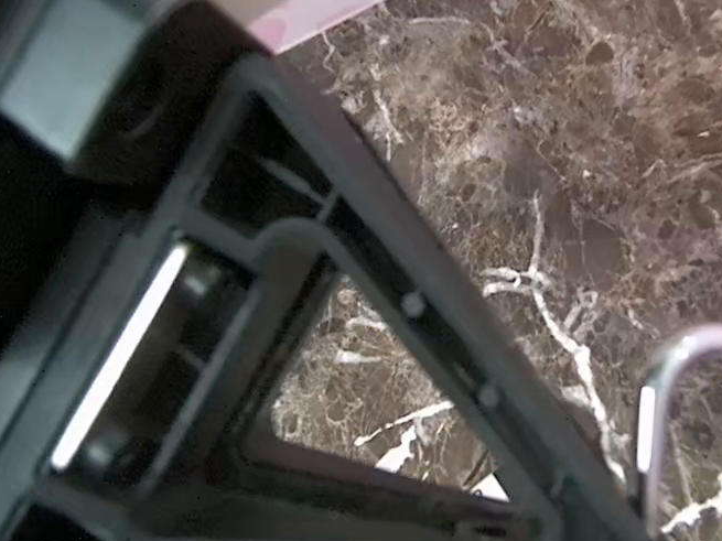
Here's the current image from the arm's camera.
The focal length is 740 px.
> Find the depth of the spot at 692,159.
Around 0.334 metres.
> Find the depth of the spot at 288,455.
Around 0.125 metres.
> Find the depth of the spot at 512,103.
Around 0.398 metres.
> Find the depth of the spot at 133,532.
Around 0.093 metres.
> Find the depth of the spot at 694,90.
Around 0.353 metres.
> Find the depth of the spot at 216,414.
Around 0.104 metres.
